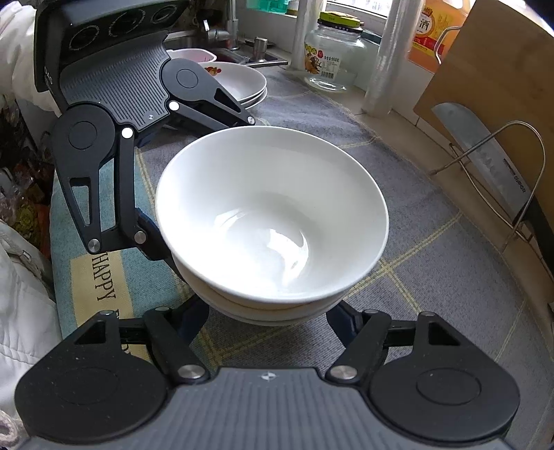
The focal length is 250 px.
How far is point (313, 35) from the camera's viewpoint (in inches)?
13.66

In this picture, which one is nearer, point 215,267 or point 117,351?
point 117,351

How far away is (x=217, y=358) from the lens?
156 mm

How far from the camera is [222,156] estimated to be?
5.38 inches

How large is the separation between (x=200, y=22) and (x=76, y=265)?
1008 millimetres

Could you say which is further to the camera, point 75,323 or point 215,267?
point 75,323

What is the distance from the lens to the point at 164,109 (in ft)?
0.468

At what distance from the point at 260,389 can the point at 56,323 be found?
206 millimetres

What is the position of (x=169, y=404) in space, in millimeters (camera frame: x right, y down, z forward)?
(-20, 35, 42)

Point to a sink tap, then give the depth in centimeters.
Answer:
[222, 35], 51.7 centimeters

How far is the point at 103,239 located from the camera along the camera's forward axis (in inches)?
4.67

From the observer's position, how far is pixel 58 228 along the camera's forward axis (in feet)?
0.652

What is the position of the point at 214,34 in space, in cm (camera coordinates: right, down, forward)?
(-14.0, -52.7, 50.8)

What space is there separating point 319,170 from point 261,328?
110mm

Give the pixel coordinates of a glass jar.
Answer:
(334, 59)

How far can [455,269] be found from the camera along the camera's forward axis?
0.685 ft

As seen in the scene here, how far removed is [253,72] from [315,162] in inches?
10.83

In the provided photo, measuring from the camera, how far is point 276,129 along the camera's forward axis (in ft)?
0.459

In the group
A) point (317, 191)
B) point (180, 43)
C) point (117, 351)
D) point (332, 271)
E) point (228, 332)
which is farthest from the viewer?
point (180, 43)
